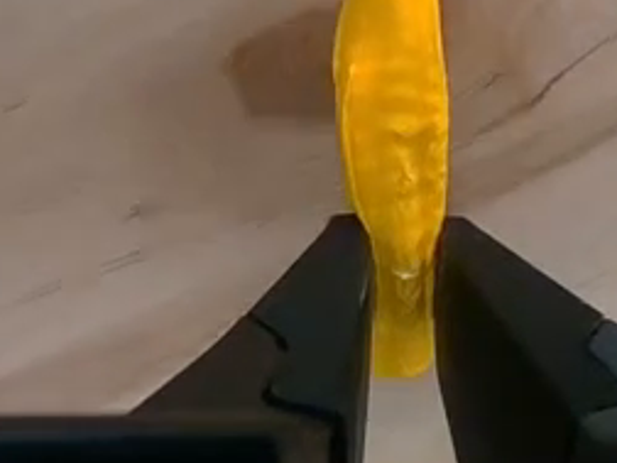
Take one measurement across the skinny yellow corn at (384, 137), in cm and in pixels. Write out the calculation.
Physical size ≈ 1.4 cm
Endpoints: (343, 142), (447, 131)
Size in the image = √((447 - 343)² + (142 - 131)²) = 105 px
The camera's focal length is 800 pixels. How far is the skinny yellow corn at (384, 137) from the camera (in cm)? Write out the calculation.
Distance from the camera = focal length × physical size / size in the image = 800 × 1.4 / 105 = 10.7 cm
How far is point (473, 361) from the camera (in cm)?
8.2
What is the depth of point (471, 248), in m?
0.09
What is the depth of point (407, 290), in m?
0.11
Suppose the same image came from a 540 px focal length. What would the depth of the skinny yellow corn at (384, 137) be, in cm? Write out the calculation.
Distance from the camera = focal length × physical size / size in the image = 540 × 1.4 / 105 = 7.2 cm
